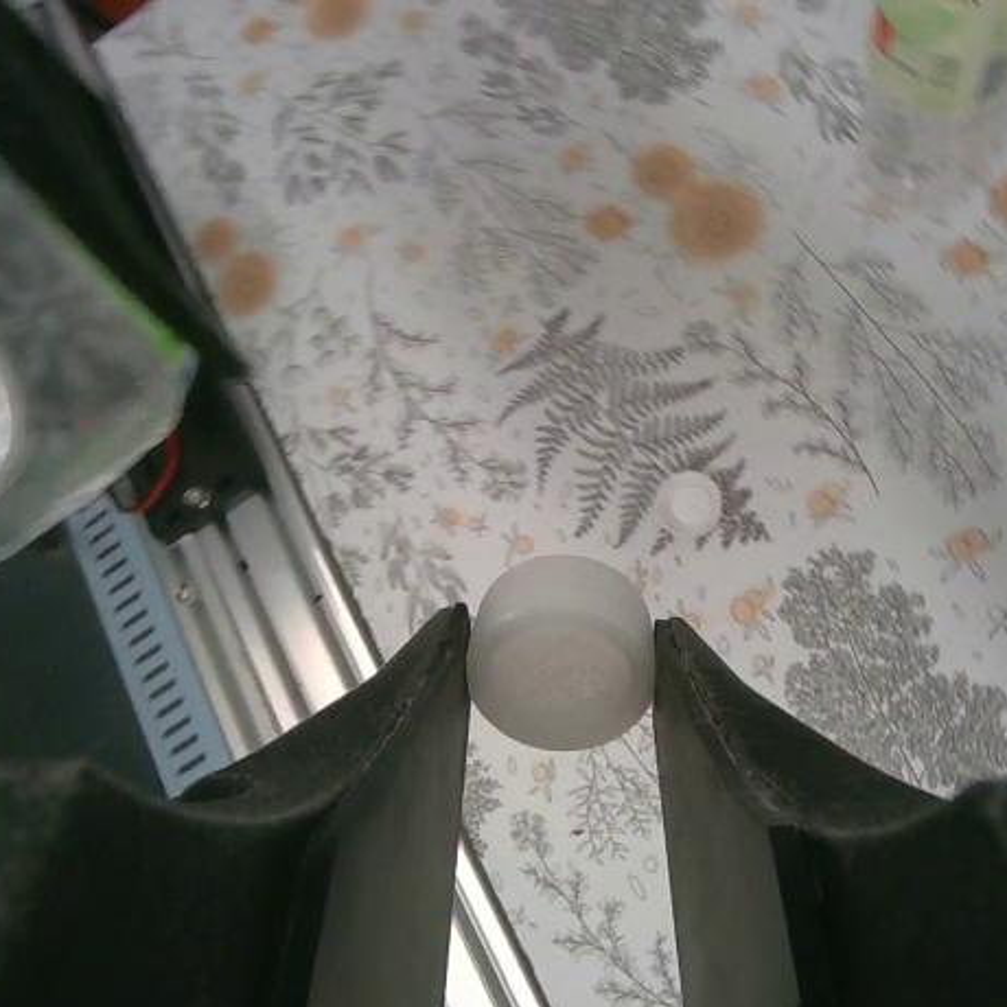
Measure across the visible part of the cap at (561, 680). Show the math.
Physical size ≈ 3.3 cm
Endpoints: (561, 557), (561, 749)
Size in pixels = 749 − 557 = 192 px
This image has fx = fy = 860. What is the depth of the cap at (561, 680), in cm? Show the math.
Depth = focal length × physical size / size in pixels = 860 × 3.3 / 192 = 14.8 cm
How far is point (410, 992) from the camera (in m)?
0.091
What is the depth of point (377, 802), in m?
0.076
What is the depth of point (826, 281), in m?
0.412
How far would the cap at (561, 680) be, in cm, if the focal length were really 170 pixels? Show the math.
Depth = focal length × physical size / size in pixels = 170 × 3.3 / 192 = 2.9 cm
